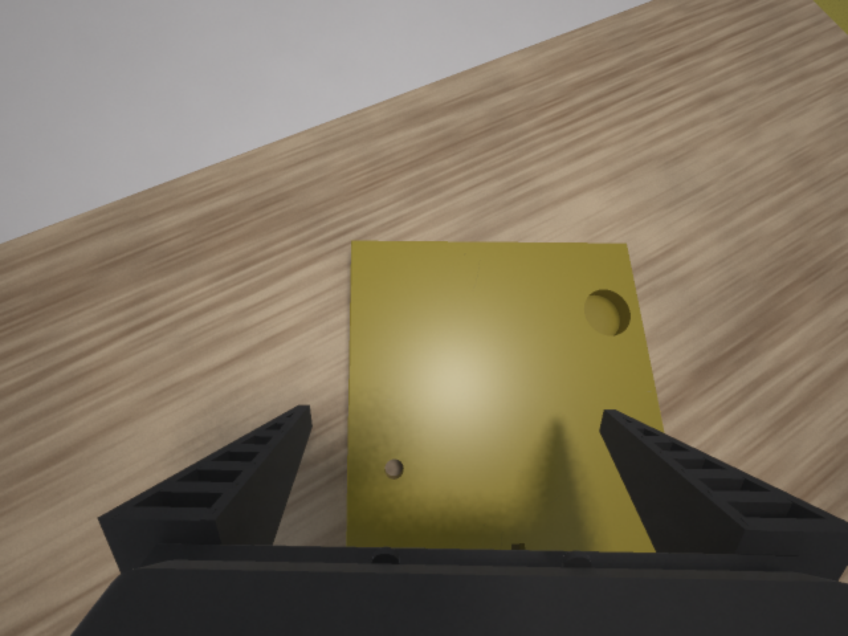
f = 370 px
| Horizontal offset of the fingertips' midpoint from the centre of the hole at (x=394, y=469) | 28 millimeters |
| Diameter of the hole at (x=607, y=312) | 22 millimeters |
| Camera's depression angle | 74 deg |
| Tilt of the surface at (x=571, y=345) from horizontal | 0 deg |
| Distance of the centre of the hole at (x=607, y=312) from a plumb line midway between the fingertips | 89 millimeters |
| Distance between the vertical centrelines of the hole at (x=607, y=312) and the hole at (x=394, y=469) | 117 millimeters |
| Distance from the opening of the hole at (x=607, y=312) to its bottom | 8 millimeters |
